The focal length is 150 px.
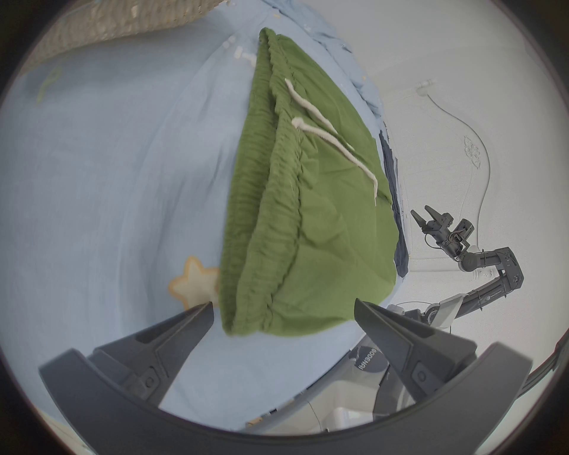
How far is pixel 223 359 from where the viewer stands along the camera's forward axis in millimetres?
81

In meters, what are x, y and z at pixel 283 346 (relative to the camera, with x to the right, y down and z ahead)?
(-0.001, 0.106, 0.116)

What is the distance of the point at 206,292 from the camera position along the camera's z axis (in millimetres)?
85

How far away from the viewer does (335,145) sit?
17.0 centimetres

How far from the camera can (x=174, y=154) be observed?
7.8 centimetres

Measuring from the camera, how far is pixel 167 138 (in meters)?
0.074

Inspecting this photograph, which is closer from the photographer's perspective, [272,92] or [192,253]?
[192,253]

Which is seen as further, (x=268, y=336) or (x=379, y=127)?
(x=379, y=127)

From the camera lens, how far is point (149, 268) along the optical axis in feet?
0.211

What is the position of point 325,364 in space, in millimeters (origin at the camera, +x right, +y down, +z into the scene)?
(58, 193, 168)

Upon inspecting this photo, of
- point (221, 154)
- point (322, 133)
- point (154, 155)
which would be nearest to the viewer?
point (154, 155)

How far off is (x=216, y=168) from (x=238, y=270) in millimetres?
72

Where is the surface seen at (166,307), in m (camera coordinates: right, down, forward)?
(-0.066, 0.045, 0.067)

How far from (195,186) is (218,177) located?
0.058 ft

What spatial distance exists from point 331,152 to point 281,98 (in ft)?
0.263

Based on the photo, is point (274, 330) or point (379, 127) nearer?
point (274, 330)

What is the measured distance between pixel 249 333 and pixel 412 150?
1.266m

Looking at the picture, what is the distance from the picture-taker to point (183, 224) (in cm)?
8.1

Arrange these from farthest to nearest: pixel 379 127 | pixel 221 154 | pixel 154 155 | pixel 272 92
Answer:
pixel 379 127 > pixel 272 92 > pixel 221 154 > pixel 154 155

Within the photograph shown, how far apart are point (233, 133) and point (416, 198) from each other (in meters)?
1.084

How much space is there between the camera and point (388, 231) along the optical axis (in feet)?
1.183

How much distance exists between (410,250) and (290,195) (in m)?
1.020

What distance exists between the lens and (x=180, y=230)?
0.079 meters
